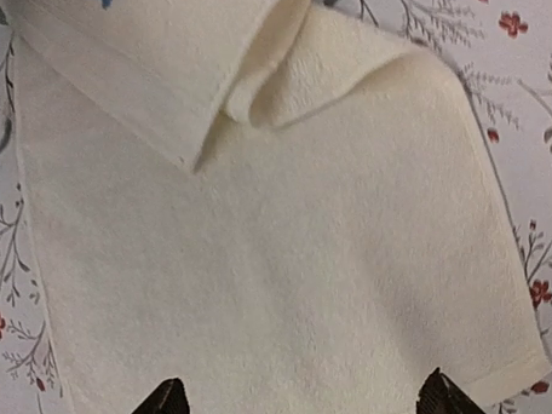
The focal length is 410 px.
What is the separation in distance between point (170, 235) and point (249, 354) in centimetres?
6.8

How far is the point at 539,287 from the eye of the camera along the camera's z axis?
166 mm

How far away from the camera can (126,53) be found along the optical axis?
0.21 metres

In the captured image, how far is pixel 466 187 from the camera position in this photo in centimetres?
17.8

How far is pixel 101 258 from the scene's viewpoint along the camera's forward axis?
7.95 inches

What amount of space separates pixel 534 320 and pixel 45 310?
0.25 metres

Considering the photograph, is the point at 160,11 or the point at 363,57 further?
the point at 160,11

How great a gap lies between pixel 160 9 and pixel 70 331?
0.18 meters

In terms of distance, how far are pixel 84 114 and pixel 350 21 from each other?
15.4 centimetres

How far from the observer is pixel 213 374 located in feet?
0.60

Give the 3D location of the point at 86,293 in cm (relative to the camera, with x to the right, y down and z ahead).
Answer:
(-10.1, 4.7, 20.2)

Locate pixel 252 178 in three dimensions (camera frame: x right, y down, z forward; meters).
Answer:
(-0.011, -0.013, 0.193)

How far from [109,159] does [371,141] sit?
13.5 centimetres

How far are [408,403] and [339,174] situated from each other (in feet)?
0.36

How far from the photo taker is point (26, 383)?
0.20m

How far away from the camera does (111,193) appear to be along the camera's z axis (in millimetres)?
205

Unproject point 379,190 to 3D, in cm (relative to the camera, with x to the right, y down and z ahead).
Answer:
(4.7, -0.7, 18.4)

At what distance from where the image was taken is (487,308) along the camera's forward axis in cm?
16.9

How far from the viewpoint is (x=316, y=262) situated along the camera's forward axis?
18.4cm

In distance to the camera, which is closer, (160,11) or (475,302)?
(475,302)
